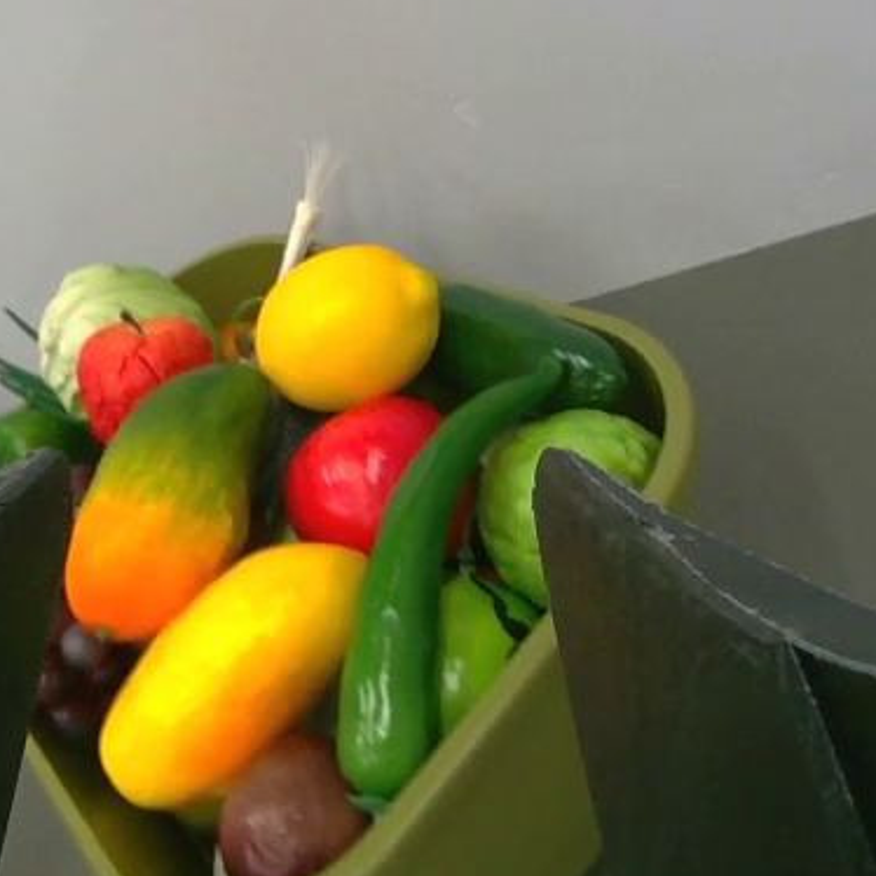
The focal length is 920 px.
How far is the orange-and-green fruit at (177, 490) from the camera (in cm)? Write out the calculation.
True size ≈ 11.9 cm
Endpoints: (111, 639), (234, 363)
Size in the image = √((234 - 111)² + (639 - 363)²) = 302 px
Distance = focal length × true size / size in the image = 920 × 11.9 / 302 = 36.3 cm
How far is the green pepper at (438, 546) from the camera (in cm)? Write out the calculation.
True size ≈ 14.2 cm
Endpoints: (356, 788), (494, 385)
Size in the image = √((494 - 356)² + (788 - 385)²) = 426 px
Distance = focal length × true size / size in the image = 920 × 14.2 / 426 = 30.7 cm
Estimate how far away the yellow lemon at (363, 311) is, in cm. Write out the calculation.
True size ≈ 7.5 cm
Endpoints: (282, 392), (412, 263)
Size in the image = √((412 - 282)² + (392 - 263)²) = 183 px
Distance = focal length × true size / size in the image = 920 × 7.5 / 183 = 37.7 cm
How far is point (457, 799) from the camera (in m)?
0.269
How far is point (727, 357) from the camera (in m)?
0.553
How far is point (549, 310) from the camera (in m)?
0.387
